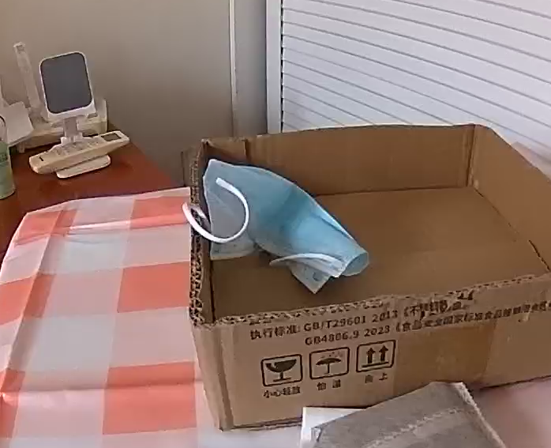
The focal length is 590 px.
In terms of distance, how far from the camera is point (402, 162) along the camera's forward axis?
0.521 meters

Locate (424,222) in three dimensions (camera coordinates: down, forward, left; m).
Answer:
(-0.003, 0.478, -0.122)

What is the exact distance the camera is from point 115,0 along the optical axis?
0.957 meters

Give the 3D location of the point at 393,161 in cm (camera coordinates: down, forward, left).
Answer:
(-5.7, 52.0, -10.4)

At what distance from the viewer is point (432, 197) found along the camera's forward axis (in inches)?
20.47

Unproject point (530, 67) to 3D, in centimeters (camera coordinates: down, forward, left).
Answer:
(-19.3, 62.8, -29.1)

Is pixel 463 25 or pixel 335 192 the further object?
pixel 463 25

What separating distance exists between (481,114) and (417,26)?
15.9cm

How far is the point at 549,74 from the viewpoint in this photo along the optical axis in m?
0.607

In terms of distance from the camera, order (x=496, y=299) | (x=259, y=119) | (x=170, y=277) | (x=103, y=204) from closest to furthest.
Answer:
(x=496, y=299), (x=170, y=277), (x=103, y=204), (x=259, y=119)

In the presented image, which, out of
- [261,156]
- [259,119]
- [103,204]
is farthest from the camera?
[259,119]

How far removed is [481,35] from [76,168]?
21.39 inches

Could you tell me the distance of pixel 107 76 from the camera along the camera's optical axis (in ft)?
3.319

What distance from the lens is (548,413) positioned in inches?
12.23

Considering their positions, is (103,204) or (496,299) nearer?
(496,299)

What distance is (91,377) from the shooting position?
1.149ft

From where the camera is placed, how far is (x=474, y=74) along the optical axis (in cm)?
70.9

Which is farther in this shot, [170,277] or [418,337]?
[170,277]

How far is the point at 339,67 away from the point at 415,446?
2.542 feet

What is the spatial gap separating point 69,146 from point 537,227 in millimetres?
596

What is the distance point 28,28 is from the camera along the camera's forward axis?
0.895 m

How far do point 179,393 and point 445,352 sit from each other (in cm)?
15.7
